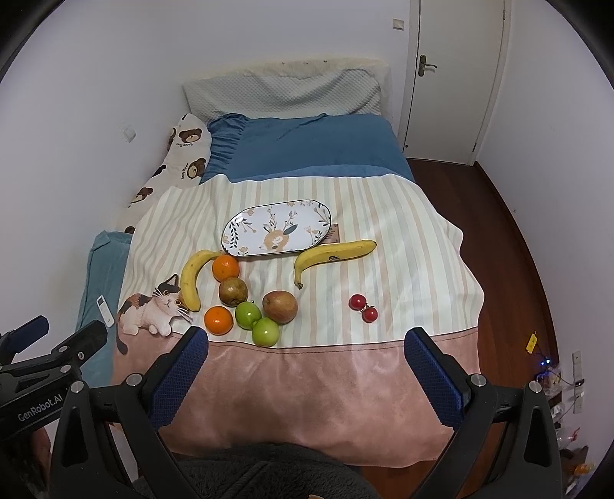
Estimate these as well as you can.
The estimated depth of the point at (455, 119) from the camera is 148.8 centimetres.
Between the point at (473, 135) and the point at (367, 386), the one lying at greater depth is the point at (473, 135).
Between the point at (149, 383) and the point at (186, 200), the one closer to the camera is the point at (149, 383).
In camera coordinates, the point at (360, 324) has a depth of 43.0 centimetres.
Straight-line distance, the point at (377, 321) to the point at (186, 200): 65.9 centimetres.
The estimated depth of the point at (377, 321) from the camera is 42.5 centimetres.
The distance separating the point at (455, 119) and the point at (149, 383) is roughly 236.0 centimetres.
